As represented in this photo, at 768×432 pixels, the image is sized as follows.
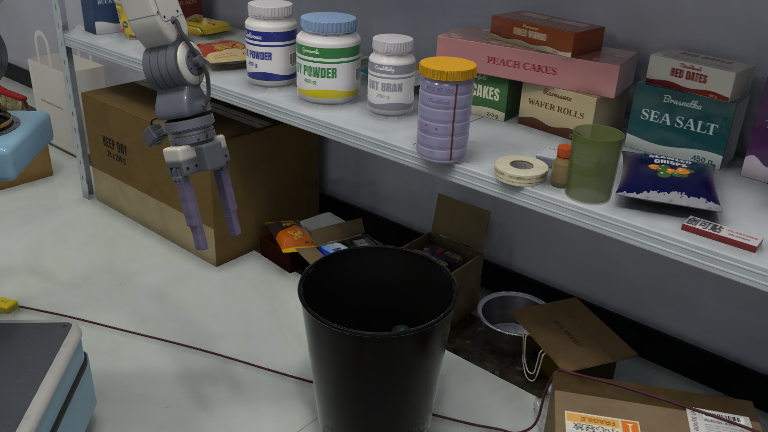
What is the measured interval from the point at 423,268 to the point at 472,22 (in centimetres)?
60.6

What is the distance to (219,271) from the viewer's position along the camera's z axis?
6.028ft

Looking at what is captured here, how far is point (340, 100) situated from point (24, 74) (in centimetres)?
228.9

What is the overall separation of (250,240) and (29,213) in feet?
2.285

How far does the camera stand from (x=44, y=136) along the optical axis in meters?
1.085

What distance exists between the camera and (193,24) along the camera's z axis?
198.2cm

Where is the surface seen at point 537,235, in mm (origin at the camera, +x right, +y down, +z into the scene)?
(356, 45, 1670)

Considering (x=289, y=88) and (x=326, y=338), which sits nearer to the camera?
(x=326, y=338)

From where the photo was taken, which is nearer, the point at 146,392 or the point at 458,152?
the point at 458,152

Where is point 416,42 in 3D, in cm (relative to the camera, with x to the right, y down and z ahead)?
(7.8, -41.5, 172.3)

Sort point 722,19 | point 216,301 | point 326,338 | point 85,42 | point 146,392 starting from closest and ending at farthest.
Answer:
1. point 326,338
2. point 722,19
3. point 146,392
4. point 216,301
5. point 85,42

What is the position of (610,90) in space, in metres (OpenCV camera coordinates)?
(0.402, -0.223, 1.278)

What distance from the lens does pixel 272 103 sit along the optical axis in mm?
1480

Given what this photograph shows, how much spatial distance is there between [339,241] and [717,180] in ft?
2.898

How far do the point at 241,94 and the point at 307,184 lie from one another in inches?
20.50

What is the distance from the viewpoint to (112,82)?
8.910ft

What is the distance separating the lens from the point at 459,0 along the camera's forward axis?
1.608 meters

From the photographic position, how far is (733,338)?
56.65 inches

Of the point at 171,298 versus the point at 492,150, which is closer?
the point at 492,150

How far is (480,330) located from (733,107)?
730mm

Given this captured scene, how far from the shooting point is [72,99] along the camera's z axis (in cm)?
204.5

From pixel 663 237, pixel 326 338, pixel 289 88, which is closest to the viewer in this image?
pixel 663 237

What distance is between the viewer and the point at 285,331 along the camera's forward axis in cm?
161.5
